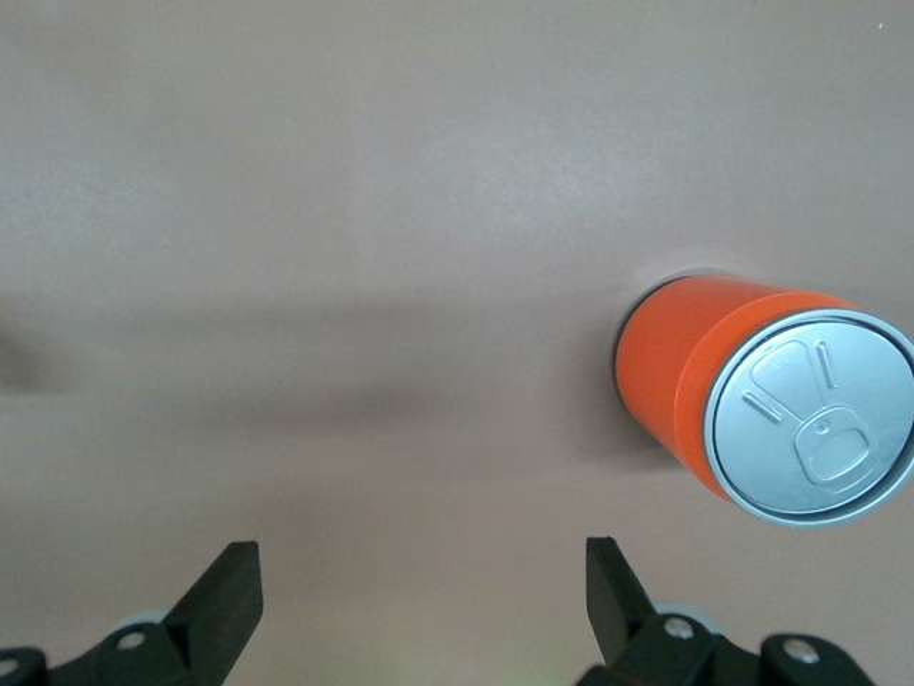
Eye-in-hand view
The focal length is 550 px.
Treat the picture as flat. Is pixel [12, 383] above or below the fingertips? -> above
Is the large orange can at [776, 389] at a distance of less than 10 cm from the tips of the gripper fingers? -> nope
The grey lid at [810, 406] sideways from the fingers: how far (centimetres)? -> right by 26
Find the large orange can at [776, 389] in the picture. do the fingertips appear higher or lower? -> lower
